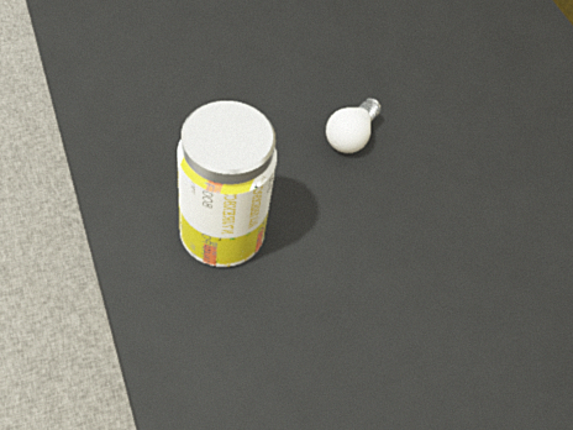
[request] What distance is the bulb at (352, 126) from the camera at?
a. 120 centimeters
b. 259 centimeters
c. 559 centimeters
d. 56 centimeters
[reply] d
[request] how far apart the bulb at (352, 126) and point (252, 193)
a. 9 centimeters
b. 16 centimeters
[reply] b
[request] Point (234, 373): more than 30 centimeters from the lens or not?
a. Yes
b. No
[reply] a
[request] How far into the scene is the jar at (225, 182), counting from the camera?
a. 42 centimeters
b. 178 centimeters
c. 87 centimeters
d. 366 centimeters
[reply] a
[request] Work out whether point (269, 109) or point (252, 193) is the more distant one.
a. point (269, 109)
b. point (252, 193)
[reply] a
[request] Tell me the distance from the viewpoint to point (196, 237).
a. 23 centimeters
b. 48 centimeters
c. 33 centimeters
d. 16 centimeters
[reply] b
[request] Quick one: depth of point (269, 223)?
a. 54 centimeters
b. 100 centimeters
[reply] a
